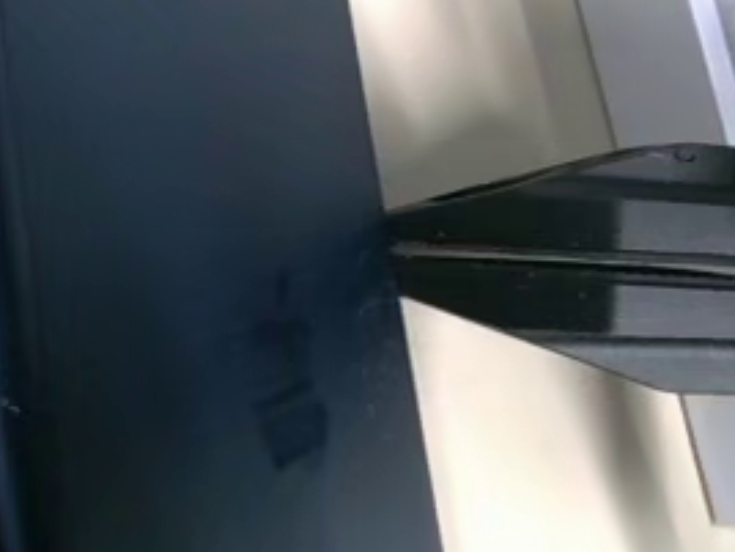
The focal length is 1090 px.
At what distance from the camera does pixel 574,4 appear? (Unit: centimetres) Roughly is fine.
20 centimetres.

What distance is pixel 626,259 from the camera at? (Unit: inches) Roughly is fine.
5 inches.

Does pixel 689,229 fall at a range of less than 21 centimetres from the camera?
Yes.

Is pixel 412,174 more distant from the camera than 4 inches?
Yes.

